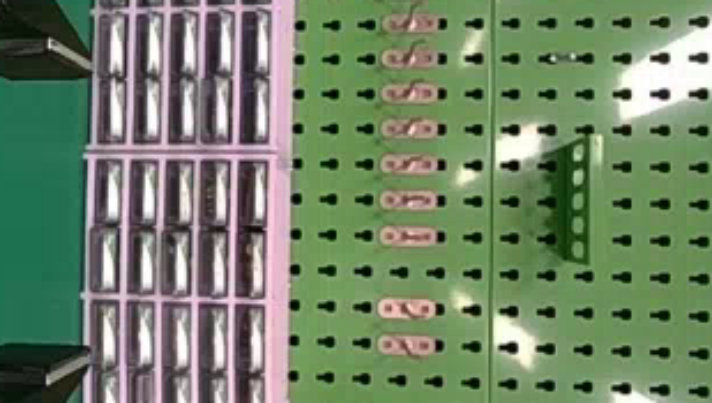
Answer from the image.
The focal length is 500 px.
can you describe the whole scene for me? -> a glossy green panel with rows of dark keyhole slots fills most of the view, with pink fittings running down it and a green bracket with holes sticking out on the right. to the left is a pinkish-purple grid of dark, shiny compartments, and two black gripper fingers poke in from the left edge. bright reflections show on the panel.
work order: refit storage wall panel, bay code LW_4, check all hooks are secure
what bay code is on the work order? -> LW_4
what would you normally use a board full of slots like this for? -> hanging up tools or parts
The pegboard at x=673, y=309 — depth? Reply in plain English. -> The depth is 691 millimetres.
Find the distance between the surface at x=657, y=293 and the camera. Reply in plain English. -> Roughly 693 millimetres from the viewpoint.
The surface at x=616, y=265 from the pegboard at x=673, y=309, distance? Reply in plain English. -> It's about 93 millimetres.
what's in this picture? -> a green board full of keyhole-shaped slots with a column of small pink hooks on it, next to a pinkish-purple rack of shiny compartments.
